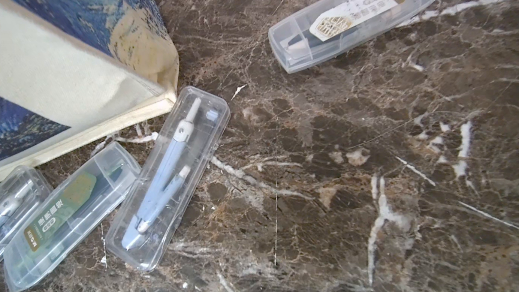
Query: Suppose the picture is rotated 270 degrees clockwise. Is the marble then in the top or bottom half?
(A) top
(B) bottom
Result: (A) top
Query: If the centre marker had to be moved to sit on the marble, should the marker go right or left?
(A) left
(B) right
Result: (B) right
